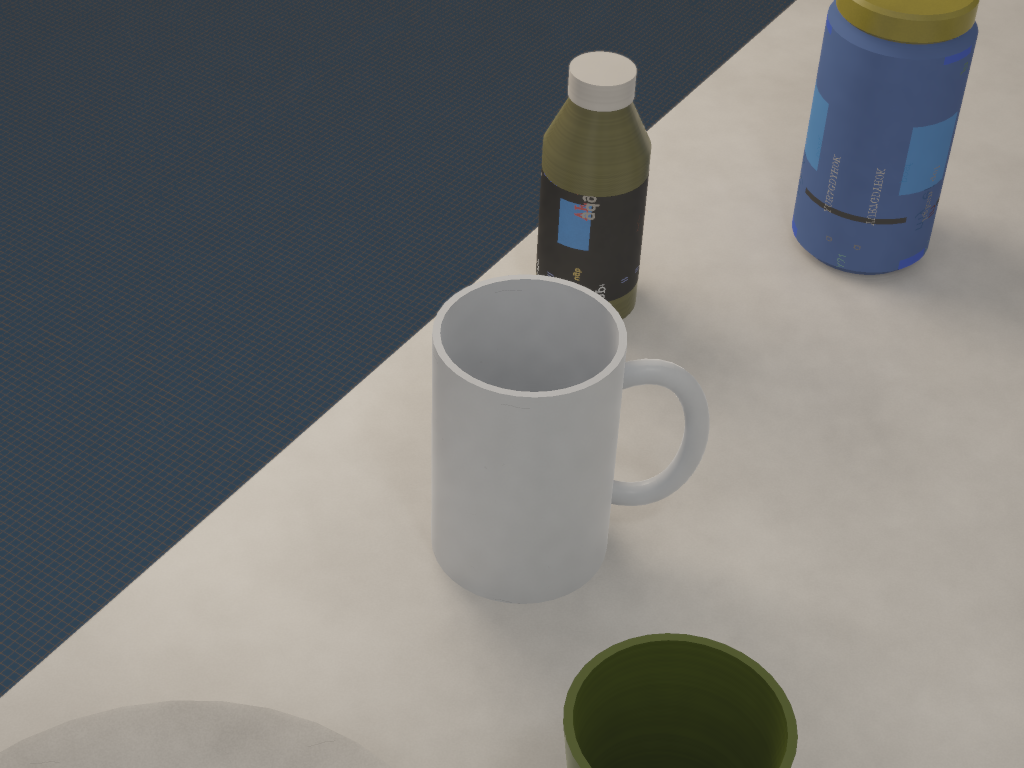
| distance camera to the mug at (537, 448) | 64.3 cm |
| pixel (633, 343) distance from lens | 82.7 cm |
| larger camera distance pixel (592, 174) or pixel (167, 28) | Pixel (167, 28) |
| est. distance the mug at (537, 448) to pixel (861, 367) | 23.7 cm |
| distance pixel (592, 174) to the bottle at (595, 182) | 0.4 cm |
